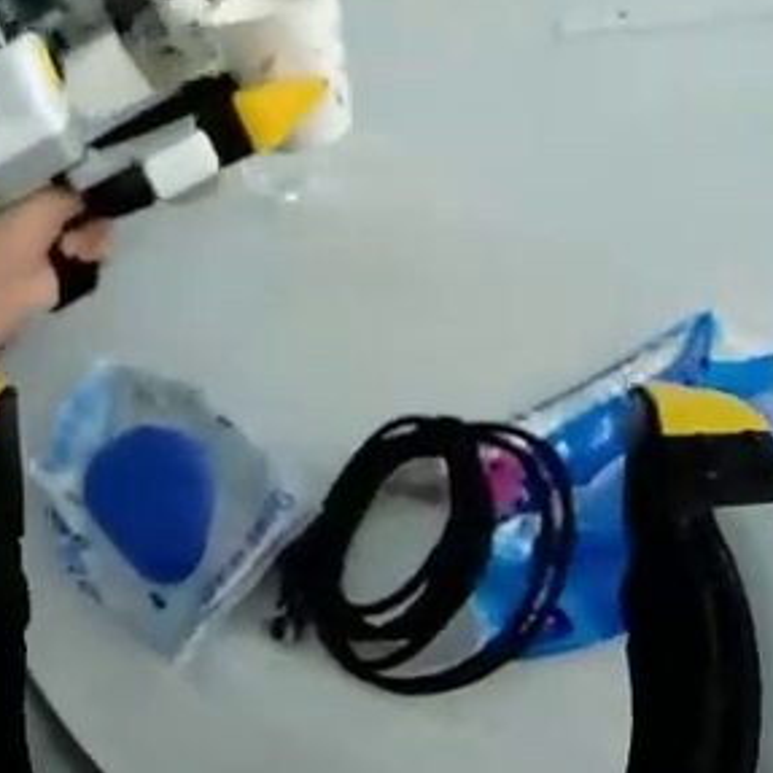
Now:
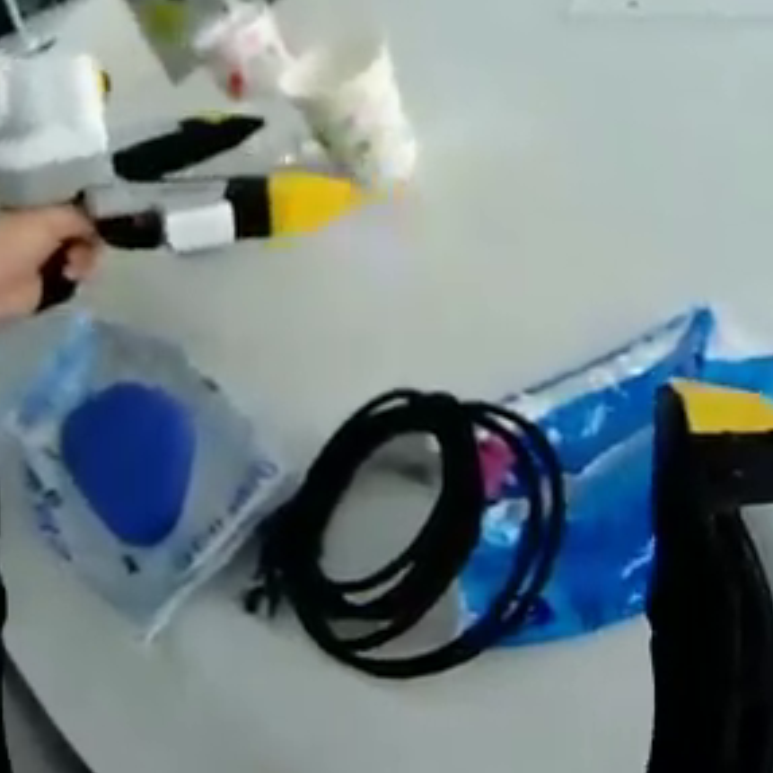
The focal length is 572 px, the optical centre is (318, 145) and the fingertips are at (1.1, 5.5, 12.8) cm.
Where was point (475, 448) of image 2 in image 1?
[483, 467]
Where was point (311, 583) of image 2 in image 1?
[332, 607]
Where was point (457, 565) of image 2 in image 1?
[472, 582]
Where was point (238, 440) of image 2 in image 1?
[254, 474]
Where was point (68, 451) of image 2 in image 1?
[92, 496]
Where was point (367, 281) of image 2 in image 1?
[370, 310]
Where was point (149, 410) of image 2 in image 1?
[169, 451]
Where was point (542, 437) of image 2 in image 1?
[552, 452]
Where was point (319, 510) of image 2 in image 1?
[338, 536]
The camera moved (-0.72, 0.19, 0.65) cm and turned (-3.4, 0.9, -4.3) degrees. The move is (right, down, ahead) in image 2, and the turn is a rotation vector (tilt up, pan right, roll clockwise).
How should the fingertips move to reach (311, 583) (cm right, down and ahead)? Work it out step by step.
Same point in image 1: (332, 607)
Lens distortion: too large to triangulate
Depth ~ 15.9 cm
Right of the camera ~ -0.3 cm
Down from the camera ~ 15.6 cm
Offset = (right, down, depth) - fingertips = (-0.3, 15.6, 15.9) - (1.1, 5.5, 12.8) = (-1.4, 10.1, 3.1) cm
If I closed now, would that point be between the fingertips? no
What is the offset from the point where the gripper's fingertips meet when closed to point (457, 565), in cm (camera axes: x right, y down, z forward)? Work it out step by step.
Same point in image 1: (472, 582)
Lens distortion: too large to triangulate
Depth ~ 12.7 cm
Right of the camera ~ 4.0 cm
Down from the camera ~ 12.0 cm
Offset = (right, down, depth) - fingertips = (4.0, 12.0, 12.7) - (1.1, 5.5, 12.8) = (2.9, 6.5, -0.1) cm
If I closed now, would that point be between the fingertips? no
